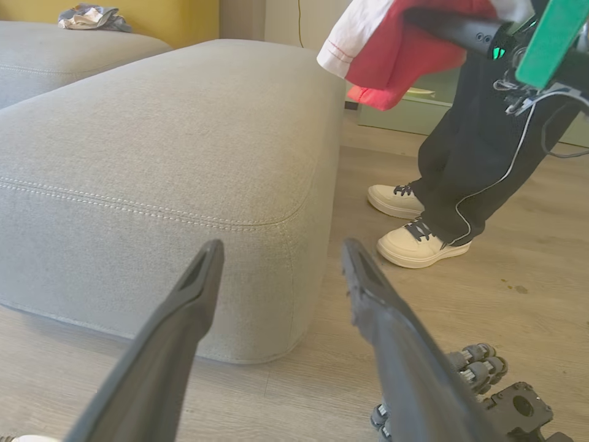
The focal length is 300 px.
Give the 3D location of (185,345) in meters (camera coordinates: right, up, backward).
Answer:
(-0.027, -0.031, -0.075)

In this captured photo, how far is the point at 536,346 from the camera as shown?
636mm

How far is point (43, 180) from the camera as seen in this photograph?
32.8cm

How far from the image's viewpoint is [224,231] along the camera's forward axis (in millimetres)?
319

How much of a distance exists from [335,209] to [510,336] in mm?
531

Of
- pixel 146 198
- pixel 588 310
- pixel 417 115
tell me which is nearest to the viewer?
pixel 146 198

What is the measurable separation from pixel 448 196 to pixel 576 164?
128.7 cm

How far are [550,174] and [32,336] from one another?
1869 mm

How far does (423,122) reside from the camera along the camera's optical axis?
4.951 ft

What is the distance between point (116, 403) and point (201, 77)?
64.7 cm

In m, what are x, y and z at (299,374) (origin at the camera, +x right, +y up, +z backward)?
(0.009, -0.270, -0.534)

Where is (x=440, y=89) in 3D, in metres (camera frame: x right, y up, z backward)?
(0.719, 0.652, -1.464)

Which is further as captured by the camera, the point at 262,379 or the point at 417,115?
the point at 417,115

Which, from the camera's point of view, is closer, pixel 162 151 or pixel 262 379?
pixel 162 151

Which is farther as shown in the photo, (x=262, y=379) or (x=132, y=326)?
(x=262, y=379)

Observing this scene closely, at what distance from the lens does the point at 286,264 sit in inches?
13.45

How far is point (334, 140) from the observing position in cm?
57.6

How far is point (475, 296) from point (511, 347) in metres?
0.13

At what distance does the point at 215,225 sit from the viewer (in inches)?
12.54

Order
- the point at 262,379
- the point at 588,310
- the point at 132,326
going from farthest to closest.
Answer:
the point at 588,310 → the point at 262,379 → the point at 132,326

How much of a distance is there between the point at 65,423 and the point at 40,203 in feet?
1.12

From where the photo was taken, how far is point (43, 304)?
1.387ft

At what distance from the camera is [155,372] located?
2.43 inches
